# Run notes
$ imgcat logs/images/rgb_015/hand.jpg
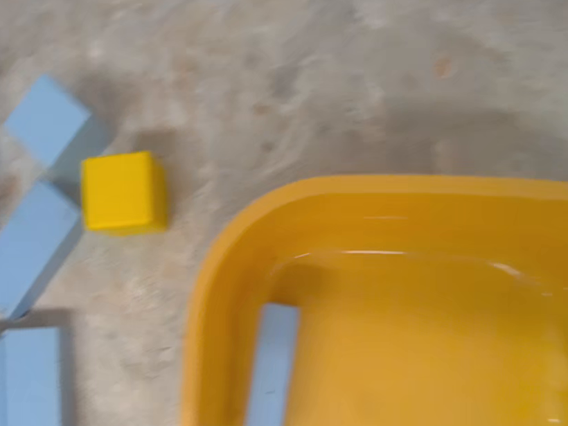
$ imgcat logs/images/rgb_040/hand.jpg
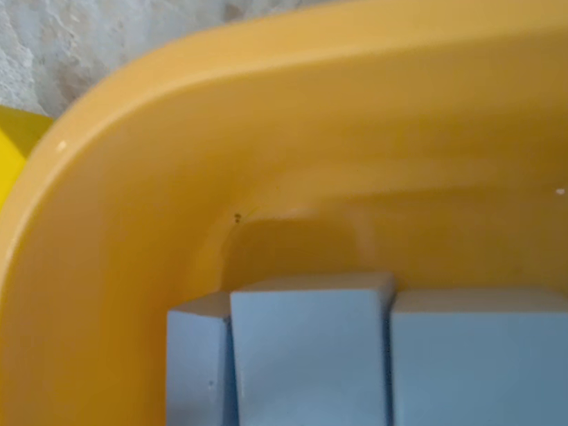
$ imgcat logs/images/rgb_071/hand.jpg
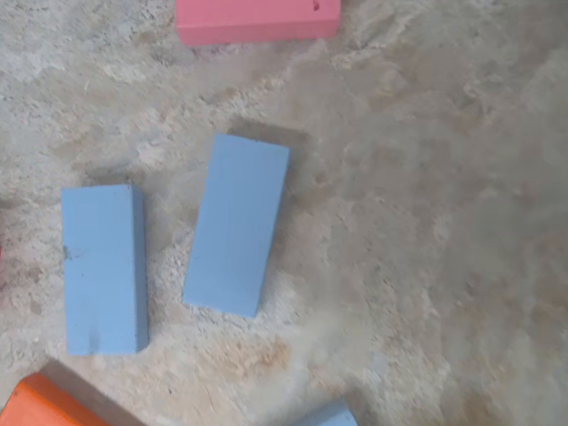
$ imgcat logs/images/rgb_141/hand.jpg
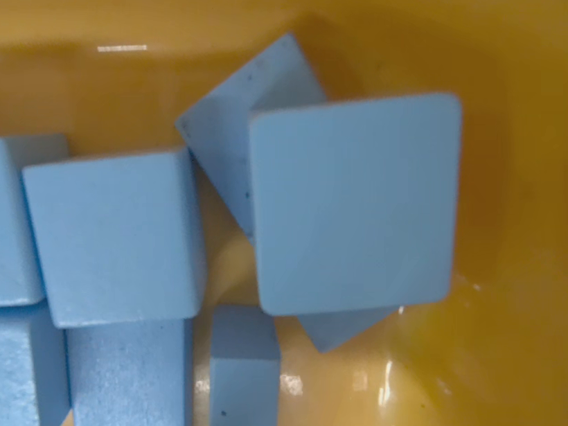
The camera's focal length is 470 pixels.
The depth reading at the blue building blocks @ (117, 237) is 0.09 m.
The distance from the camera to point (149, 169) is 0.08 m.
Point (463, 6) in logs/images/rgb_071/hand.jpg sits 0.20 m from the camera.
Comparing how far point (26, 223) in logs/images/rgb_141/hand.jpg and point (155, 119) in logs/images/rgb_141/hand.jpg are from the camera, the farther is point (155, 119) in logs/images/rgb_141/hand.jpg.
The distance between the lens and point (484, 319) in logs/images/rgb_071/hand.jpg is 0.19 m.
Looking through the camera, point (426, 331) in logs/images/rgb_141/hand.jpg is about 0.12 m away.
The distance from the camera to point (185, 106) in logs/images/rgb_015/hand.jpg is 0.24 m.
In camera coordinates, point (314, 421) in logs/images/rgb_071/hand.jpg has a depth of 0.17 m.
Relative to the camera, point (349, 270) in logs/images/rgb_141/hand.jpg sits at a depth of 0.07 m.
